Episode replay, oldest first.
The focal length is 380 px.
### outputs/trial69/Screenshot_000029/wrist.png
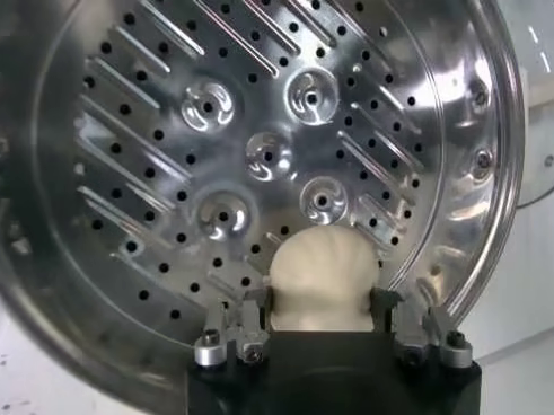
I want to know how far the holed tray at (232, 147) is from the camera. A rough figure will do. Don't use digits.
twenty-six centimetres
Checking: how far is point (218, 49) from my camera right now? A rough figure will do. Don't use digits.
twenty-five centimetres
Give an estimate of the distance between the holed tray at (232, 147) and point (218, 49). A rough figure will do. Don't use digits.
six centimetres
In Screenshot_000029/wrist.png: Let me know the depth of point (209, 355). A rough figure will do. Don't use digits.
fourteen centimetres
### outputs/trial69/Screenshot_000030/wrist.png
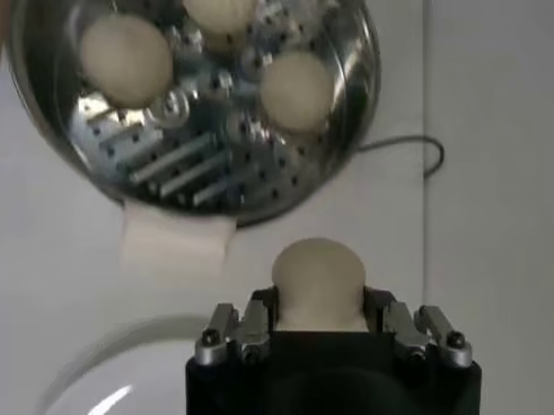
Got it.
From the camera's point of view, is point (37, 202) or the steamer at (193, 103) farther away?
point (37, 202)
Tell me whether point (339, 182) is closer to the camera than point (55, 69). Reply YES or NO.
NO
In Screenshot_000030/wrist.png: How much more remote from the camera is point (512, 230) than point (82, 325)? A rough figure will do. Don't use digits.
thirteen centimetres
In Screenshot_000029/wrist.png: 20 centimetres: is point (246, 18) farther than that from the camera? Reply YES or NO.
YES
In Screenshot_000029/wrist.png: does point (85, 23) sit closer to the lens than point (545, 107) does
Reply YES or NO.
YES
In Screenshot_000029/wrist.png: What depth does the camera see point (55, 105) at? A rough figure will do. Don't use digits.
twenty-three centimetres
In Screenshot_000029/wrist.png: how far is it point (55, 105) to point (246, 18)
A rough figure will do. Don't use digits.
thirteen centimetres
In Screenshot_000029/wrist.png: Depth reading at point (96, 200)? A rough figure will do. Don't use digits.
twenty-four centimetres
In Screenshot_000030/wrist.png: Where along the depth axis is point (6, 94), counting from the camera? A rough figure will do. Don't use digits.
forty-nine centimetres
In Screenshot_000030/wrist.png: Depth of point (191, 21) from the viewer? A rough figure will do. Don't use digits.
thirty-nine centimetres
